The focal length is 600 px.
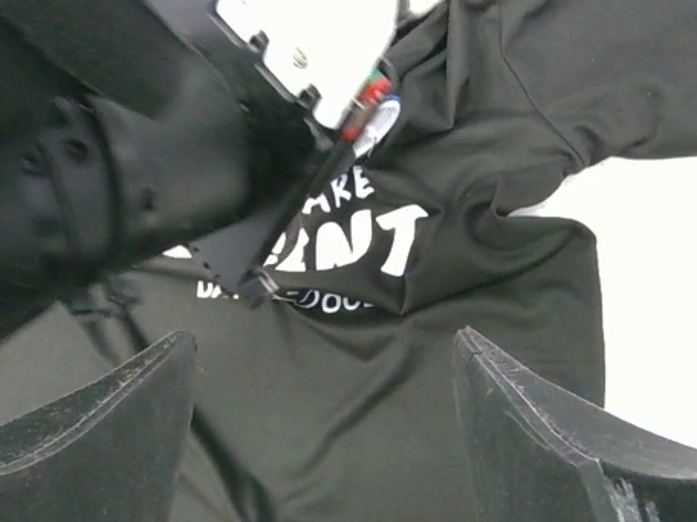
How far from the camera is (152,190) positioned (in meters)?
0.14

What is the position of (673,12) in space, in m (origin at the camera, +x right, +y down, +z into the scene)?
(0.172, -0.131, 0.316)

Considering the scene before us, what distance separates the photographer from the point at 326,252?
0.35m

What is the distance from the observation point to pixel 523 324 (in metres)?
0.30

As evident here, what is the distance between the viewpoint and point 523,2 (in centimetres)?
33.3

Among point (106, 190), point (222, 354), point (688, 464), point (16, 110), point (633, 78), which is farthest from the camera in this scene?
point (222, 354)

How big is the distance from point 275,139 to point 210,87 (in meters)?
0.02

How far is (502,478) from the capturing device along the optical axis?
10.3cm

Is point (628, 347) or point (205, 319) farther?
point (205, 319)

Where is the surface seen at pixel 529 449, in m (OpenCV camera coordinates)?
(0.026, 0.027, 0.087)

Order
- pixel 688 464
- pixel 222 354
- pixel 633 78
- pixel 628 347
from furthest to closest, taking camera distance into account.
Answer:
pixel 222 354 > pixel 633 78 > pixel 628 347 > pixel 688 464

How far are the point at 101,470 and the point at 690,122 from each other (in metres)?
0.31

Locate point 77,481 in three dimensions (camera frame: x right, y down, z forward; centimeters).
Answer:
(-3.8, 3.1, 8.4)

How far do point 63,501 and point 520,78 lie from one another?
0.31 metres

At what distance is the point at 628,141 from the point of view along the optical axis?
0.978ft

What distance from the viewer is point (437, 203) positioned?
32.7cm

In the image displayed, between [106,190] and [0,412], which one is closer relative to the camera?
[106,190]

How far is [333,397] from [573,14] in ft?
0.81

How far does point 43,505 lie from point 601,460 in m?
0.07

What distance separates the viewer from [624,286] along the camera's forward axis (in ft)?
0.95

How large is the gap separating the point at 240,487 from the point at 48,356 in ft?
0.59

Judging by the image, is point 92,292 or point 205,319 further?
point 205,319

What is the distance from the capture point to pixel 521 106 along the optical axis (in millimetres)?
326
